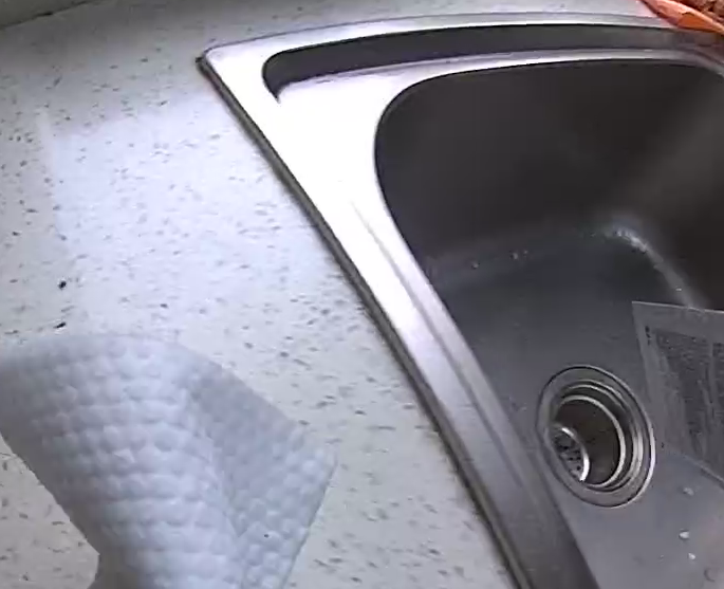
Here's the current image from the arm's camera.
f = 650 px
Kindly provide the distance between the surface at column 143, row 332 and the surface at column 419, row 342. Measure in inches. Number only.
3.2
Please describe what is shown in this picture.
A white, dimpled paper towel is at the lower left over a pale speckled countertop, beside a stainless steel sink with a round drain and a sheet of printed material in its basin.
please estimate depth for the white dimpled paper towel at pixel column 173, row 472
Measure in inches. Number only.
3.6
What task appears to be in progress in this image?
Apparently wiping a kitchen counter
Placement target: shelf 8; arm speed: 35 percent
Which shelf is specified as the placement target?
Shelf 8
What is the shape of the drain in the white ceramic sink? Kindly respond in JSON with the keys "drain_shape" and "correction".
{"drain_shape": "round", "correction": "The sink is not white ceramic; it is silver-coloured metal."}
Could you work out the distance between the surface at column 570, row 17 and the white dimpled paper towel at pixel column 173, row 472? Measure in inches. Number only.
14.0
